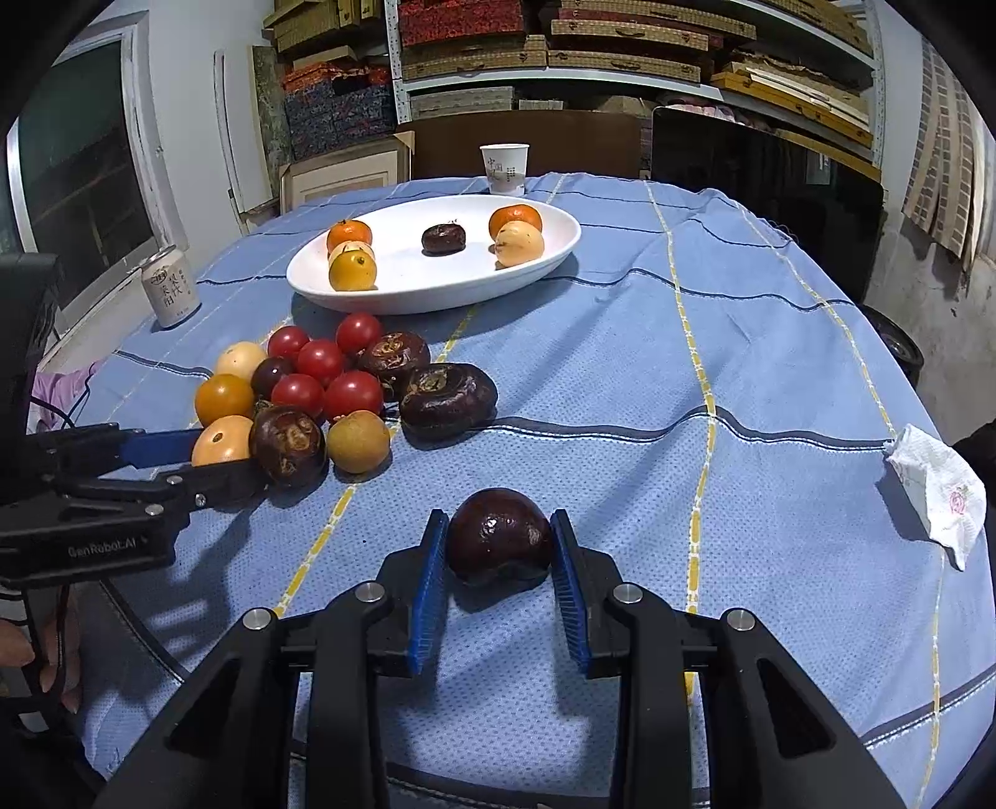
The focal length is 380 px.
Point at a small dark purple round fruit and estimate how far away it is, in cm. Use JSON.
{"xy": [499, 534], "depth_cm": 10.9}
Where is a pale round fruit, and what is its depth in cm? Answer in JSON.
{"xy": [358, 442], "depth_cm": 15.6}
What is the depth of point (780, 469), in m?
0.149
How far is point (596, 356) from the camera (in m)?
0.214
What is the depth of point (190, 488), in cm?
11.8
